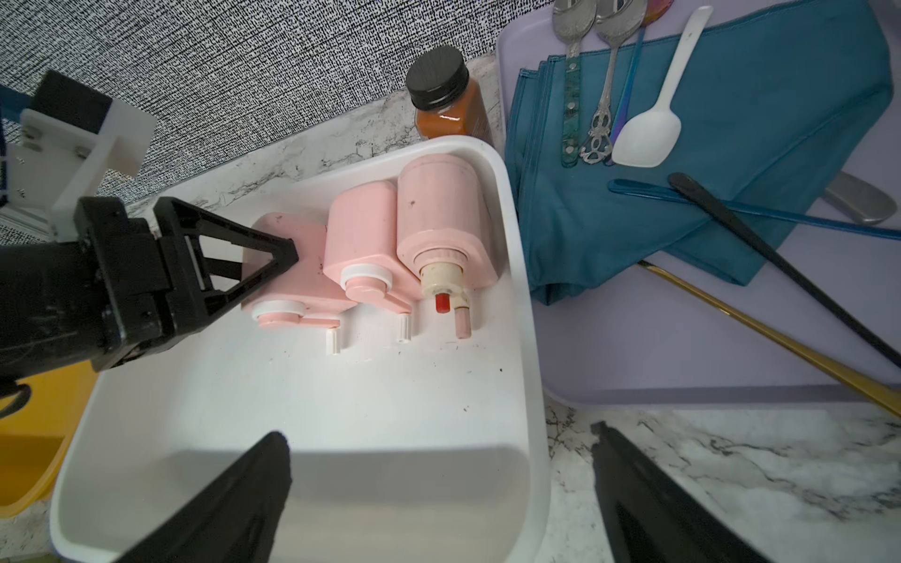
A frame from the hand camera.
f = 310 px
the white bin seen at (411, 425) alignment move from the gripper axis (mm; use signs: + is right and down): [-22, 107]
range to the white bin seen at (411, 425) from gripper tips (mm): 146
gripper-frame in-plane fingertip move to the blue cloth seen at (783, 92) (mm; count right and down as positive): [238, -95]
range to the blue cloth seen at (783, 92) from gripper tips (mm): 316
